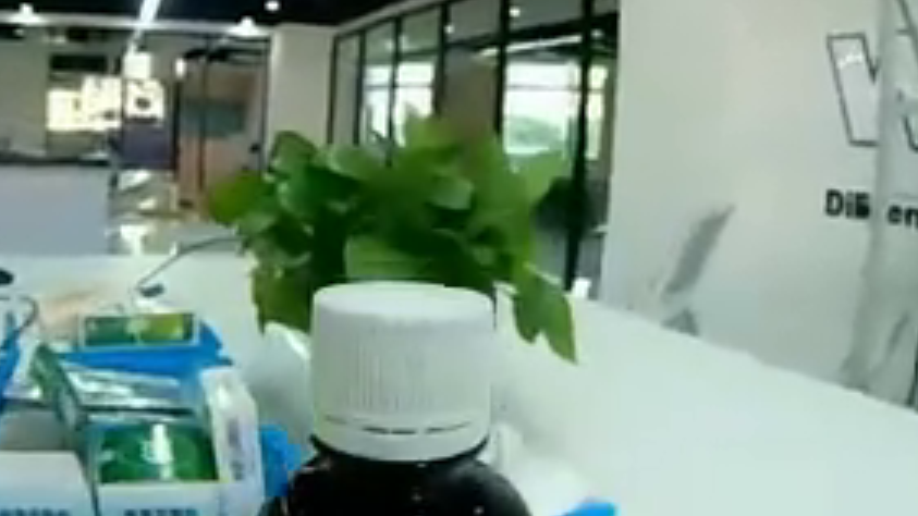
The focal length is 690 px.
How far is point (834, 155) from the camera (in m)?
2.334
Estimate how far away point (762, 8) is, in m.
2.608
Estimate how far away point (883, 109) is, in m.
1.626
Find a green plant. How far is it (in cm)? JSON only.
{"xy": [439, 207], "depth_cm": 61.4}
